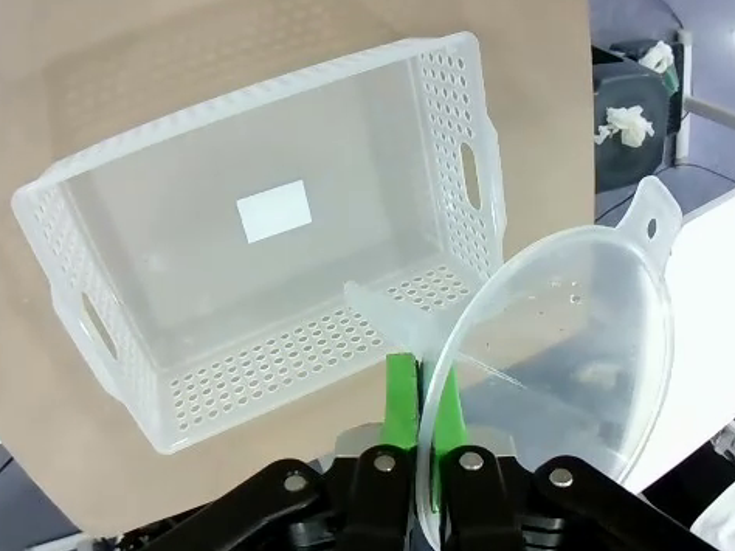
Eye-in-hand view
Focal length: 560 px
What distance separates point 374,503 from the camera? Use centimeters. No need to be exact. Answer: Approximately 9 cm.
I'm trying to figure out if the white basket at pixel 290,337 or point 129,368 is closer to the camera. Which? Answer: Point 129,368.
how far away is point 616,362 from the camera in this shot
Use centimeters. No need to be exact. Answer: Approximately 17 cm.
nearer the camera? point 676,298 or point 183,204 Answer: Point 183,204.
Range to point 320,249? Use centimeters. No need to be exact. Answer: Approximately 43 cm.
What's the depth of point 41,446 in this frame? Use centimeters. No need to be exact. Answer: Approximately 41 cm.
